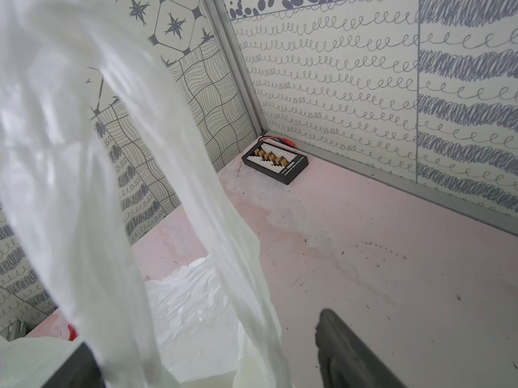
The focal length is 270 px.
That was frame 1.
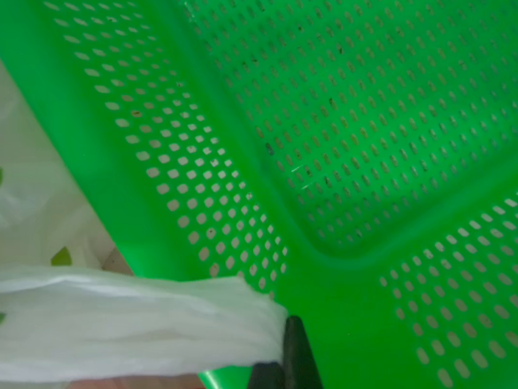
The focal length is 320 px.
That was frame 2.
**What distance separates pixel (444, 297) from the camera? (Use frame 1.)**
35.2 cm.

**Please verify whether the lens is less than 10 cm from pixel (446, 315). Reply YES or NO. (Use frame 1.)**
NO.

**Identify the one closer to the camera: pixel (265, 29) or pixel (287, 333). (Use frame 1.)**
Pixel (287, 333).

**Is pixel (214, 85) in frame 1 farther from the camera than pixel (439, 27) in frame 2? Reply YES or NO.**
YES.

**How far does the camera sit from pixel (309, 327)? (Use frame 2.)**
16.7 cm.

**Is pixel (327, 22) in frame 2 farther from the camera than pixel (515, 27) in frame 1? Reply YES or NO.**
NO.

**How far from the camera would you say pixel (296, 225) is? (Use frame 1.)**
47.9 cm.

